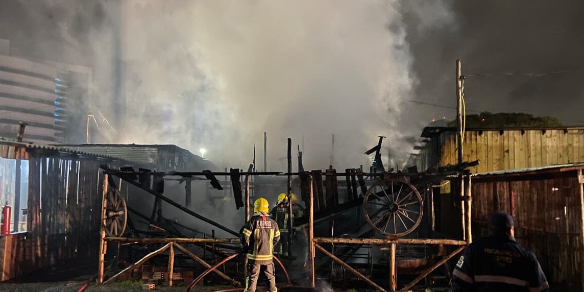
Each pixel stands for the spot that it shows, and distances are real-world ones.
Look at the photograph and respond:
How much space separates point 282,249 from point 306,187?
3.48 m

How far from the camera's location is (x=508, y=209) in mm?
10455

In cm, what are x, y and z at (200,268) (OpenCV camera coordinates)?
(-240, 324, 1006)

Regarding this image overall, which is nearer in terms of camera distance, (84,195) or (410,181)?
(410,181)

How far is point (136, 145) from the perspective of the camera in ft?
88.9

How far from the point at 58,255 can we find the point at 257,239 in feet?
28.8

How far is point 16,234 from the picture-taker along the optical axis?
10798mm

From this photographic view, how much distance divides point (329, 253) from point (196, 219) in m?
16.3

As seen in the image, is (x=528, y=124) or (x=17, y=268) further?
(x=528, y=124)

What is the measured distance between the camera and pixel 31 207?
38.3 ft

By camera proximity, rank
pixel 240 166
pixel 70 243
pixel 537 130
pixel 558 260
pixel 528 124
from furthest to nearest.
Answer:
pixel 240 166
pixel 528 124
pixel 537 130
pixel 70 243
pixel 558 260

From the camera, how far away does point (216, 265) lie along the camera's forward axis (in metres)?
8.80

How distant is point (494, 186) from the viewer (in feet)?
35.9

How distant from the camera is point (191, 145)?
6558 cm

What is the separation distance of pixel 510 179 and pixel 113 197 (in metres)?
10.6

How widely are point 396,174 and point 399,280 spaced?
2986mm

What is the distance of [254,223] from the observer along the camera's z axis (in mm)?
7706

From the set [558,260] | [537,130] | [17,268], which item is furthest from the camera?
[537,130]

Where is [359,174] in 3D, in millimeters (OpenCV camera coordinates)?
(1596, 683, 9087)

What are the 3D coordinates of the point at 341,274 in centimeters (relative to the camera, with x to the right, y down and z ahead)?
(125, 323, 964)

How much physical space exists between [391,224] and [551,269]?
31.0 ft

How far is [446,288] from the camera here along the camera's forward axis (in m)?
9.20

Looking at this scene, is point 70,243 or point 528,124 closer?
point 70,243
